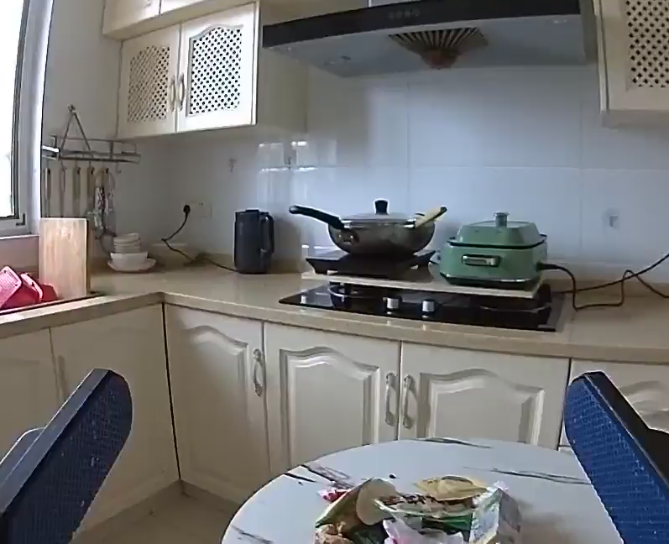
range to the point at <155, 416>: 1.65 metres
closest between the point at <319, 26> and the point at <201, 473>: The point at <319, 26>
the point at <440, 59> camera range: 1.53 metres
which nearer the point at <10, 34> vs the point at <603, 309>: The point at <603, 309>
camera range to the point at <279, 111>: 1.81 metres
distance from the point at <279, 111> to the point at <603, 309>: 1.28 metres
